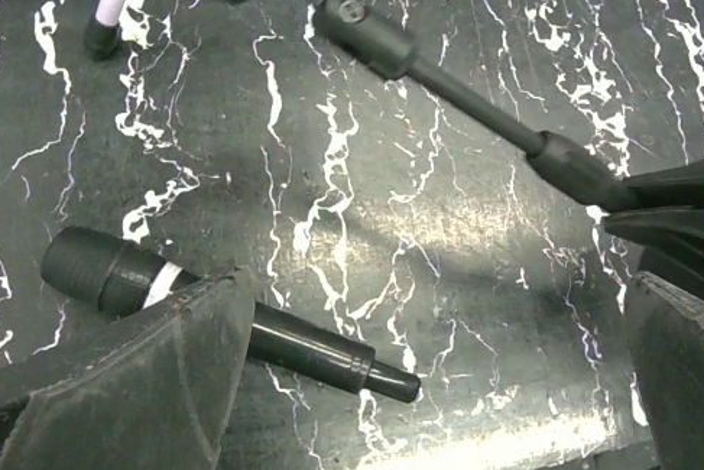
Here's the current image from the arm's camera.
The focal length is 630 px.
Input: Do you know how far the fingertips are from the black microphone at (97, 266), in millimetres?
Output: about 286 millimetres
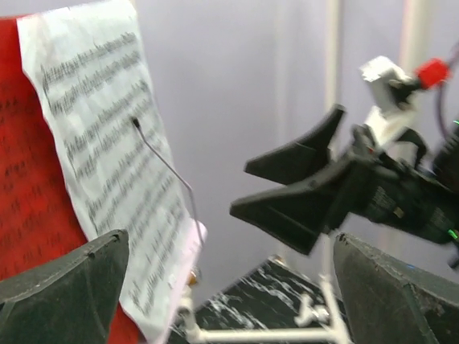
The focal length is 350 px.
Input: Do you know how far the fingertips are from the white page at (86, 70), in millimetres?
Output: about 217 millimetres
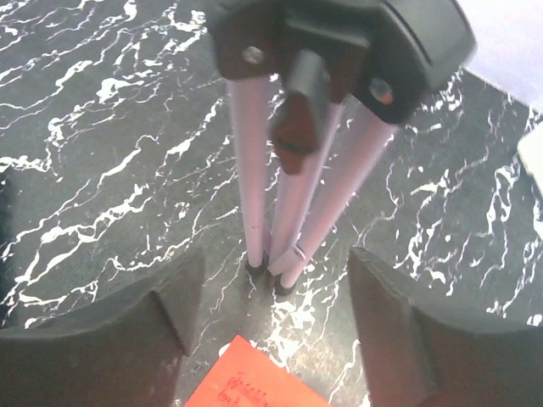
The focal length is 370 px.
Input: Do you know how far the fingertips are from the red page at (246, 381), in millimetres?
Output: about 234 millimetres
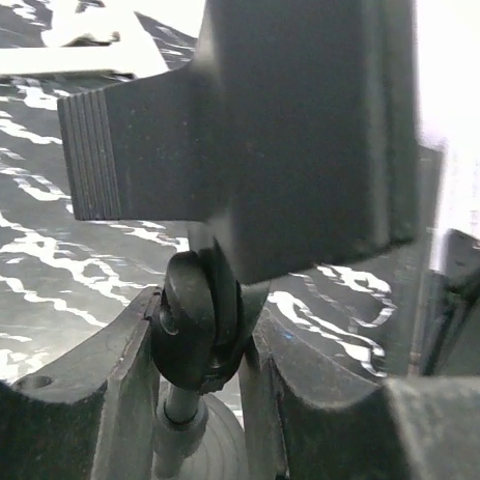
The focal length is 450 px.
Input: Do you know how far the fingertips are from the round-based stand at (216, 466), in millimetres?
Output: about 197 millimetres
